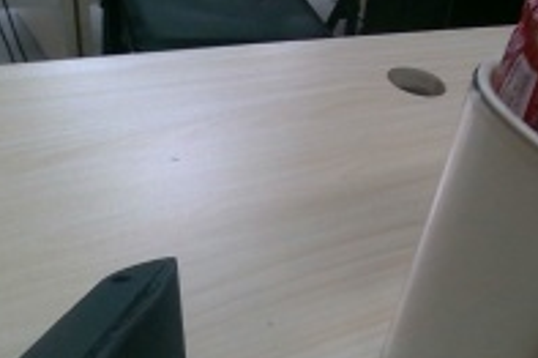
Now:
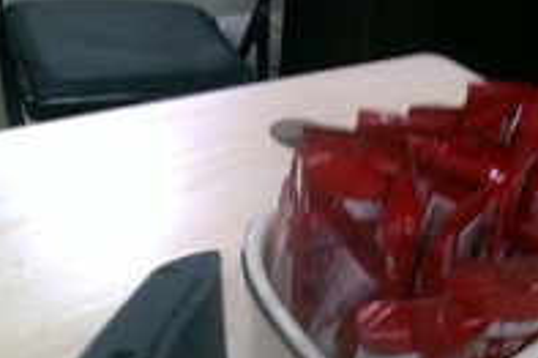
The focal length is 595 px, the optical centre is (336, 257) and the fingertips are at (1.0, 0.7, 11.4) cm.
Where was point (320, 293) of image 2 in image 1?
out of view
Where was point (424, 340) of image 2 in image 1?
out of view
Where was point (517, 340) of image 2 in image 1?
out of view
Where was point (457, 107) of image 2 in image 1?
out of view
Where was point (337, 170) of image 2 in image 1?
out of view
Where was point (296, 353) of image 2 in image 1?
[537, 149]
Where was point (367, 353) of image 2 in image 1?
out of view
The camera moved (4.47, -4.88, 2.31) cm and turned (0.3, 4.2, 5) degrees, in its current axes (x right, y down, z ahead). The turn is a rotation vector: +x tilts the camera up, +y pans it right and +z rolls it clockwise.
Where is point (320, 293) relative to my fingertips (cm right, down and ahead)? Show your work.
Same point in image 1: out of view, so can't triangulate
Depth: about 13.8 cm
Right of the camera = (x - centre x) * depth / focal length = (320 - 336) * 13.8 / 595 = -0.4 cm
Down from the camera = (y - centre y) * depth / focal length = (293 - 257) * 13.8 / 595 = 0.8 cm
Offset = (right, down, depth) - fingertips = (-0.4, 0.8, 13.8) - (1.0, 0.7, 11.4) = (-1.4, 0.1, 2.4) cm
If I closed now, would that point be between the fingertips? no
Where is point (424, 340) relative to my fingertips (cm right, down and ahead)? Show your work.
Same point in image 1: out of view, so can't triangulate
Depth: about 11.0 cm
Right of the camera = (x - centre x) * depth / focal length = (424 - 336) * 11.0 / 595 = 1.6 cm
Down from the camera = (y - centre y) * depth / focal length = (340 - 257) * 11.0 / 595 = 1.5 cm
Offset = (right, down, depth) - fingertips = (1.6, 1.5, 11.0) - (1.0, 0.7, 11.4) = (0.6, 0.8, -0.4) cm
If I closed now, would that point be between the fingertips? yes
